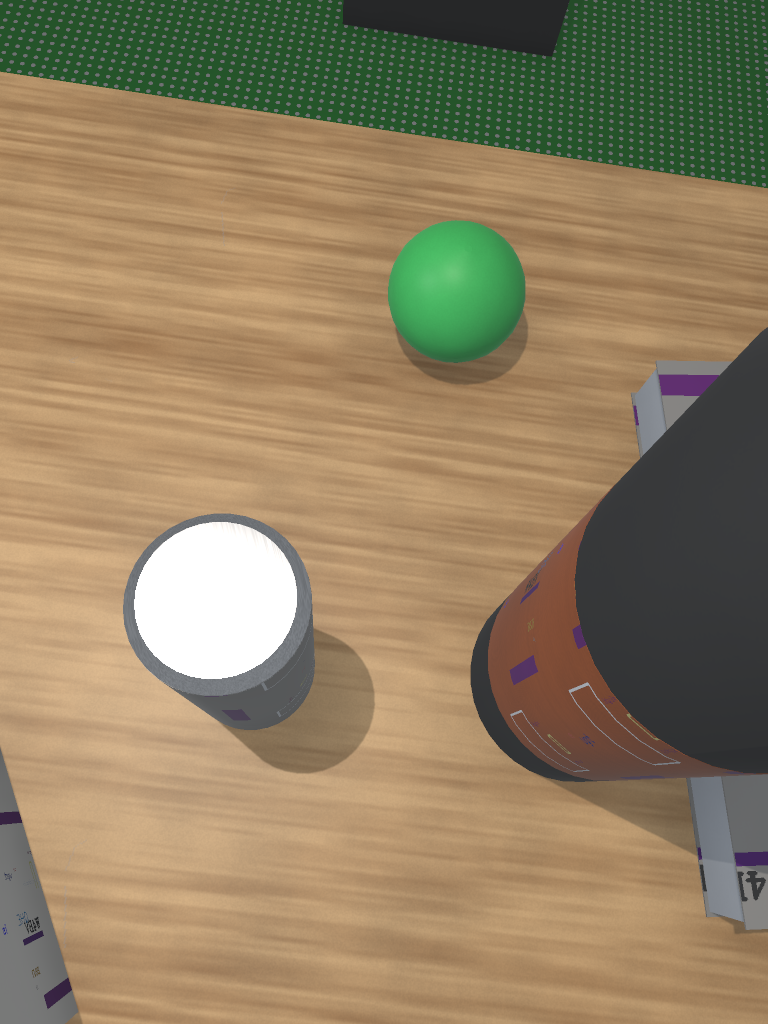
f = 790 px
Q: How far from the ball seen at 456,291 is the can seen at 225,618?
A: Approximately 19.7 centimeters
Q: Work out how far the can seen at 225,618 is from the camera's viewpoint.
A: Approximately 22.0 centimeters
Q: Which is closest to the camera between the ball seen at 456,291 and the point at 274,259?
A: The ball seen at 456,291
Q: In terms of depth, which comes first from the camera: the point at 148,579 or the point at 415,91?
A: The point at 148,579
